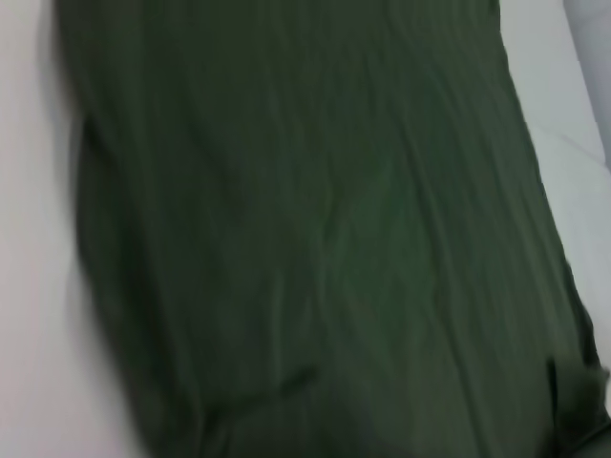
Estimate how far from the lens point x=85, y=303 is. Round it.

22 cm

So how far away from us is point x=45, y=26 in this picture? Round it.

24 cm

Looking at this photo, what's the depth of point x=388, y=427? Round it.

31 cm

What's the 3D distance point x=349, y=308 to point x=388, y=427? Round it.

7 cm

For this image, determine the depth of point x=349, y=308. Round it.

32 cm

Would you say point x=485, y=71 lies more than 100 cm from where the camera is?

No

